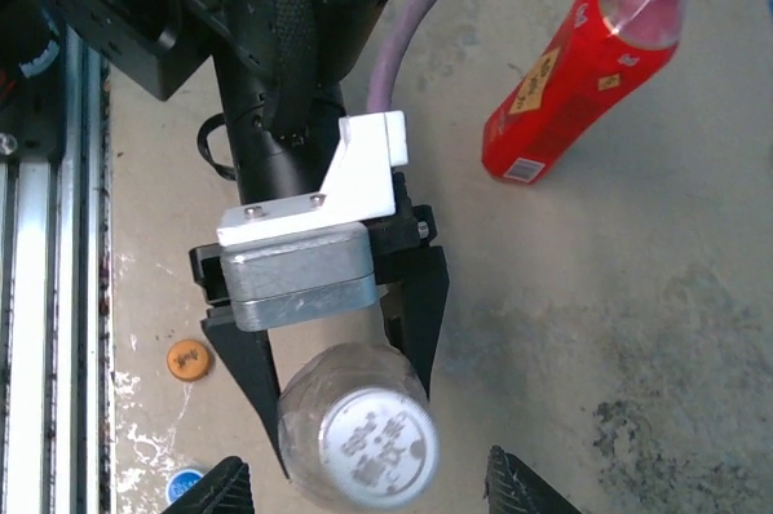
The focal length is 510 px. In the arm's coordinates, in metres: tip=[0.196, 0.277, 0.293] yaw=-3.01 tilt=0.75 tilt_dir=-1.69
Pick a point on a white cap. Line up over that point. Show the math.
White cap: pixel (376, 448)
Where the gripper would land: (340, 467)
Error right in the picture ≈ 0.009 m
Error up in the picture ≈ 0.005 m
Picture right, in the arm's axes = (cos(yaw), sin(yaw)) = (cos(-3.01), sin(-3.01)) = (-0.991, -0.131)
Picture up, in the arm's axes = (-sin(yaw), cos(yaw)) = (0.131, -0.991)
Move = error right * picture right + error up * picture up = 0.009 * (-0.991, -0.131) + 0.005 * (0.131, -0.991) = (-0.008, -0.006) m
Goal = tip + move = (0.196, 0.277) + (-0.008, -0.006) = (0.188, 0.271) m
Length of the move = sqrt((-0.008)^2 + (-0.006)^2) = 0.010 m
Lined up already (within 0.02 m)? 0.010 < 0.02, so yes
